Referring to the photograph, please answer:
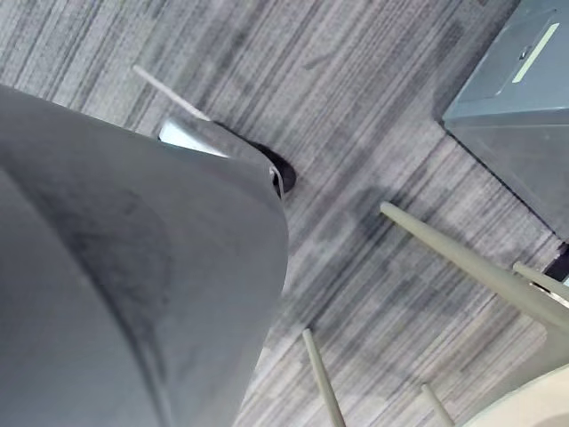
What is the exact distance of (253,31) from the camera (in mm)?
522

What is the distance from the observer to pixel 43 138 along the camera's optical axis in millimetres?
97

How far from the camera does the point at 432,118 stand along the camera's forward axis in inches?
22.74

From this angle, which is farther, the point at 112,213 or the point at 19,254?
the point at 112,213

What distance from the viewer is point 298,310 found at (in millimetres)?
666

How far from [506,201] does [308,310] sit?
536 mm

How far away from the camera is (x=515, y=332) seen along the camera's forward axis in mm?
721

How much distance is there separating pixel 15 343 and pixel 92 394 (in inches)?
1.06

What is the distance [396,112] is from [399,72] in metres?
0.080

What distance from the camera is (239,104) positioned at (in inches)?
20.56

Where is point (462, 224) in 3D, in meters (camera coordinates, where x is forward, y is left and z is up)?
(0.631, -0.400, -0.012)

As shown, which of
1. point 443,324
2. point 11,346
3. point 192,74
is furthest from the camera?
point 443,324

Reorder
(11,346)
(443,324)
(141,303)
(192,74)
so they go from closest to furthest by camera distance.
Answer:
(11,346), (141,303), (192,74), (443,324)

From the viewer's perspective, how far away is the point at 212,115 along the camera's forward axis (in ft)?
1.693

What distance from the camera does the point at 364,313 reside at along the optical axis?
2.234 ft

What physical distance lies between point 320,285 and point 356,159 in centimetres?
30.7

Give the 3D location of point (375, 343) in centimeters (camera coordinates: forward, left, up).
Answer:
(69.9, -21.7, -32.4)

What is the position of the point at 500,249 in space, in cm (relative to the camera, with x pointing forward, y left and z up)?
(65.0, -50.3, -7.3)

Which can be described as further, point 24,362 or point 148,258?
point 148,258

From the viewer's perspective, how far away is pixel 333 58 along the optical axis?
0.541 metres

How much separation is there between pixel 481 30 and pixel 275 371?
930 mm

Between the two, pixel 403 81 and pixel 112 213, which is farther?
pixel 403 81

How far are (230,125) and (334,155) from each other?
217 mm
